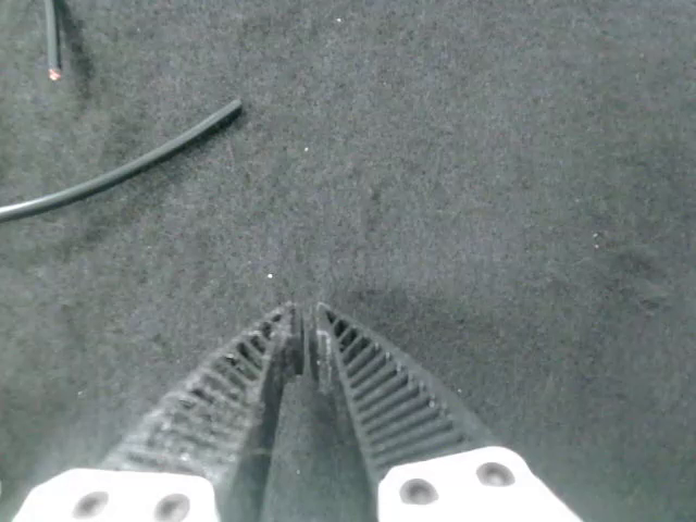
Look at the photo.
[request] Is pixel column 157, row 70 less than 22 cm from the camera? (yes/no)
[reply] Yes
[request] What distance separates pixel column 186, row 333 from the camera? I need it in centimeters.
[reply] Roughly 13.6 cm from the viewpoint.
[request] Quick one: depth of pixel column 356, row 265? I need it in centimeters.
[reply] Estimated at 13.6 cm.
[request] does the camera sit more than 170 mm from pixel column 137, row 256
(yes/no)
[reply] No
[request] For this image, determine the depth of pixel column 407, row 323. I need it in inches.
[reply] Its depth is about 5.3 in.
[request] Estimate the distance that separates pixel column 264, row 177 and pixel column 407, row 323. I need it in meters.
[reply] Somewhere around 0.058 m.
